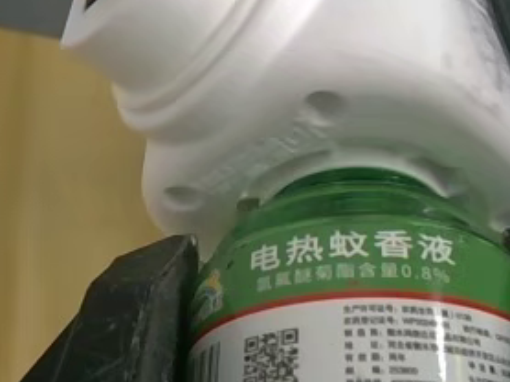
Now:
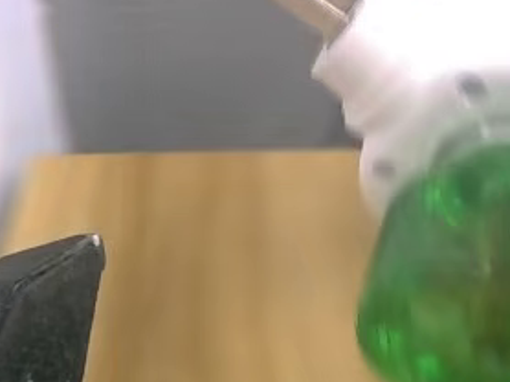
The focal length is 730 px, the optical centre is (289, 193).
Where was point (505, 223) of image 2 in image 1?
moved
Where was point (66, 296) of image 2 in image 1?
on the gripper
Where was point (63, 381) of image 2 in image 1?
on the gripper
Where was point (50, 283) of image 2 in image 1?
on the gripper
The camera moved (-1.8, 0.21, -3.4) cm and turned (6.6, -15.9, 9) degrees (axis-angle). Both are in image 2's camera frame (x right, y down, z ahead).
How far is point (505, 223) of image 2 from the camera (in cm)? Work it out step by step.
In image 1: it moved, so can't triangulate
Depth by eye ≈ 12.5 cm
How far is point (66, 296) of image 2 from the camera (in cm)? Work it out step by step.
In image 1: it moves with the camera, so can't triangulate
Depth by eye ≈ 8.9 cm
